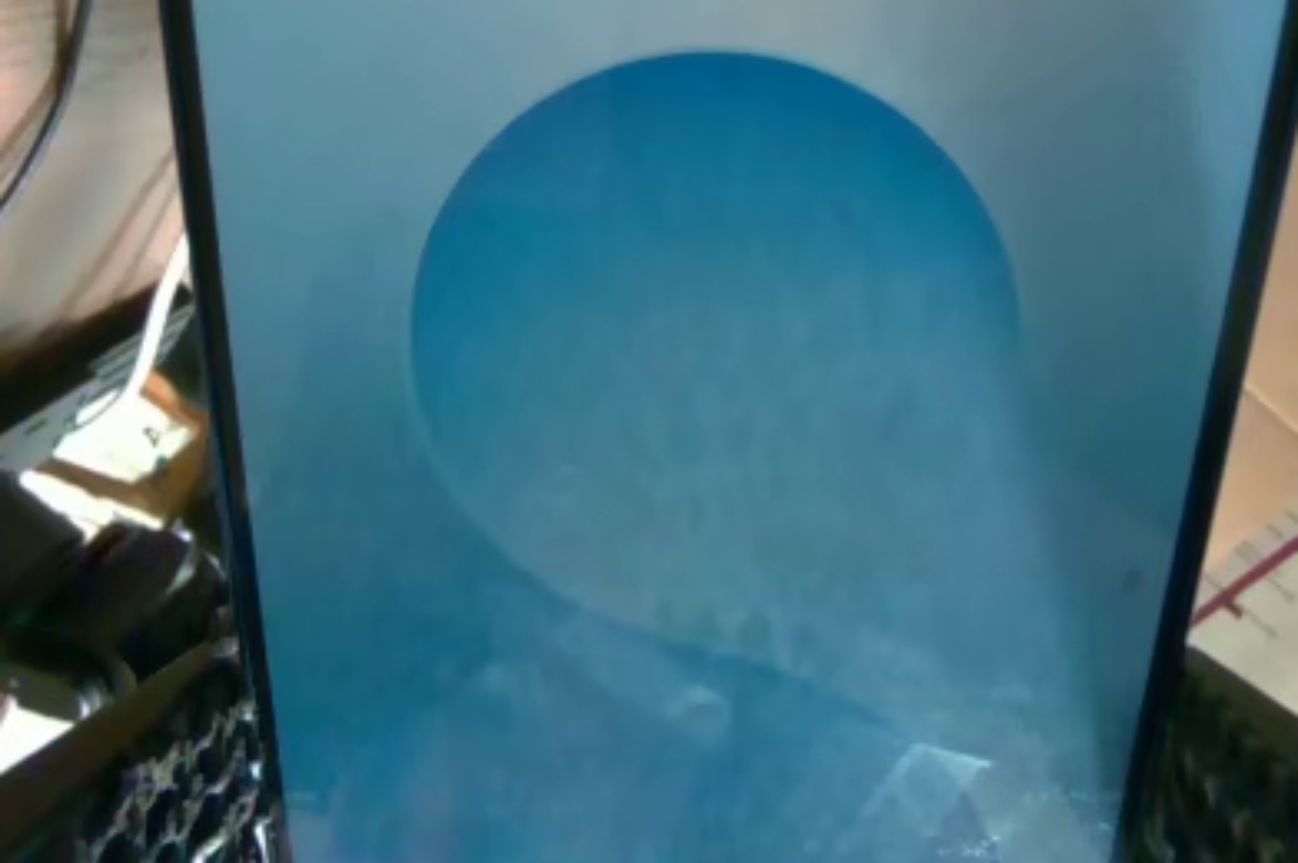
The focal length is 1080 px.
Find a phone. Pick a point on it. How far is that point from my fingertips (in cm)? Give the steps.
Where the fingertips would meet: at (694, 701), depth: about 9.5 cm
Phone: at (738, 41), depth: about 6.6 cm
Forward = object depth - fingertip depth = 6.6 - 9.5 = -2.9 cm
Right of the fingertips: about 0.3 cm
Down from the fingertips: about -5.1 cm
Straight-line distance = sqrt(forward^2 + right^2 + down^2) = sqrt((-2.9)^2 + 0.3^2 + (-5.1)^2) = 5.9 cm
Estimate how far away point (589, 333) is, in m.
0.073
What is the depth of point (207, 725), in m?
0.082
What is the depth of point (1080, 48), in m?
0.066
